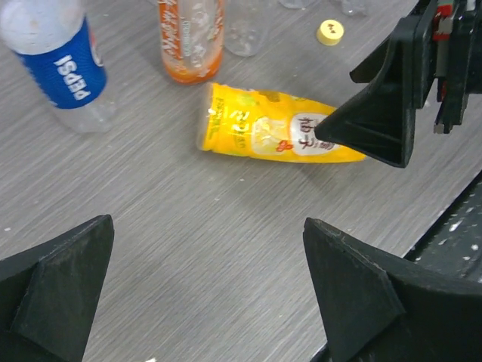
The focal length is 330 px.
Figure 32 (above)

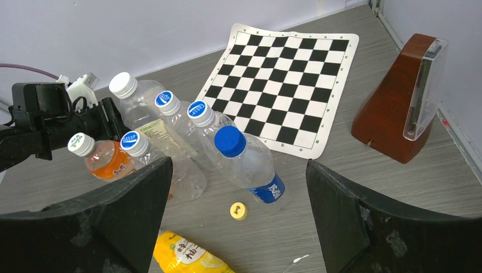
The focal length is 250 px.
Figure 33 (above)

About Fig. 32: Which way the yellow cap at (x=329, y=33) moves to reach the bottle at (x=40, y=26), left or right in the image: left.
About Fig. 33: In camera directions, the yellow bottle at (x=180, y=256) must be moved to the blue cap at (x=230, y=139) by 87 mm right, 188 mm up and 138 mm back.
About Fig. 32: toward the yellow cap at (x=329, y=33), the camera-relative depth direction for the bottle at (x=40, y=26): farther
